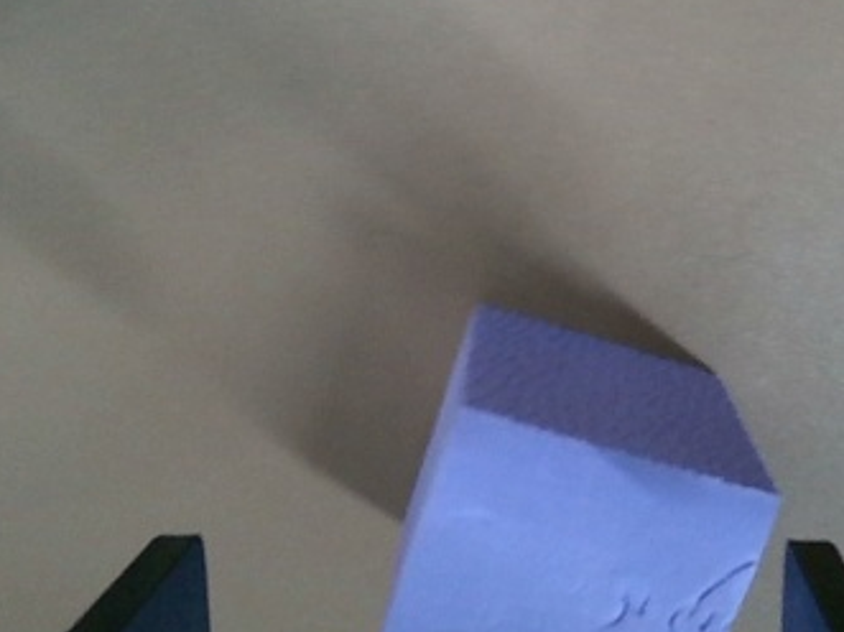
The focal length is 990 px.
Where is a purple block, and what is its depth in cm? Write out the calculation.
Pixel: (595, 503)
Opposite edges: (416, 494), (746, 593)
Size in pixels = √((746 − 416)² + (593 − 494)²) = 345 px
Physical size ≈ 6.2 cm
Depth = focal length × physical size / size in pixels = 990 × 6.2 / 345 = 17.8 cm
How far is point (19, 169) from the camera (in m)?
0.217
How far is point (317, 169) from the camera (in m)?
0.219
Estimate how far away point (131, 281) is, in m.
0.223
